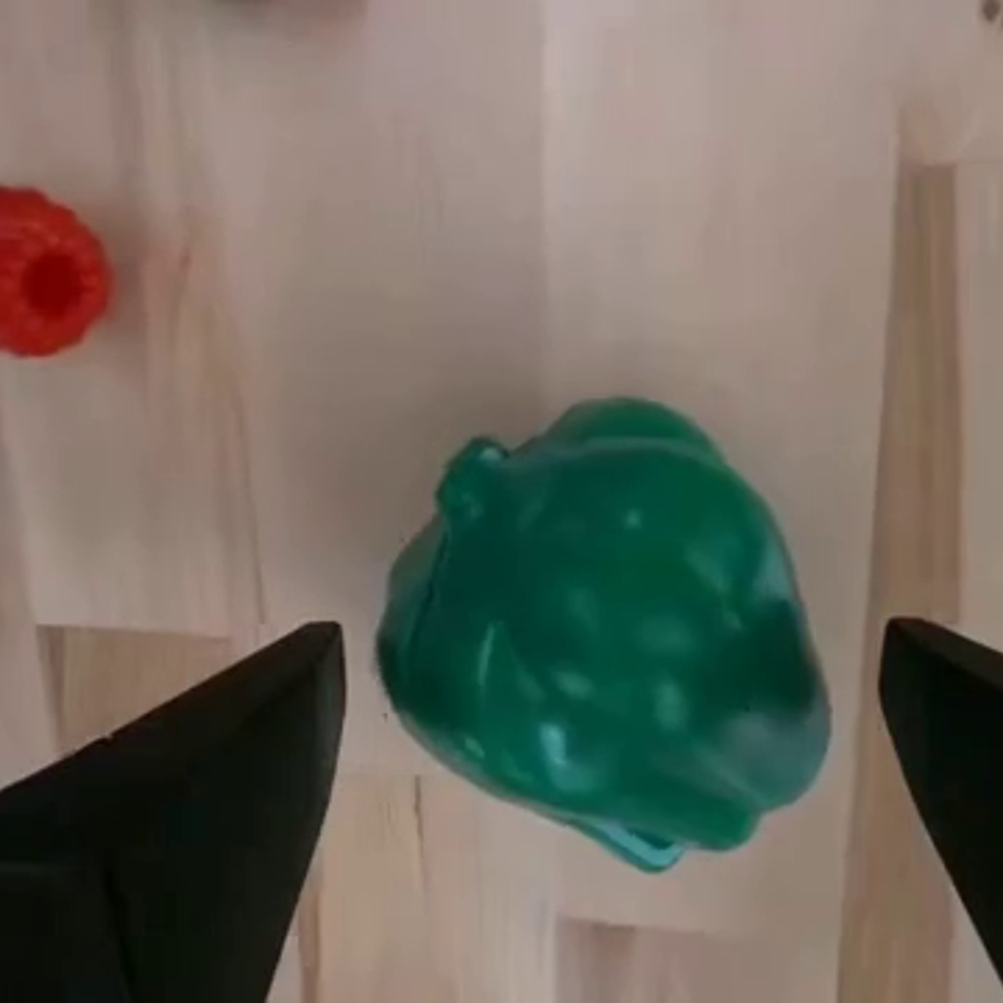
(1) Which item is narrower across in real life, the raspberry or the green toy pepper?
Options: the raspberry | the green toy pepper
Solution: the raspberry
(2) The raspberry at [15, 271] needs to end up where the green toy pepper at [605, 656] is; how far left/right, up/down and forward/back should it go by the camera's axes?
Options: left 75 mm, then down 45 mm, then back 30 mm | right 75 mm, then up 45 mm, then back 30 mm | left 75 mm, then up 45 mm, then back 30 mm | right 75 mm, then down 45 mm, then back 30 mm
Solution: right 75 mm, then down 45 mm, then back 30 mm
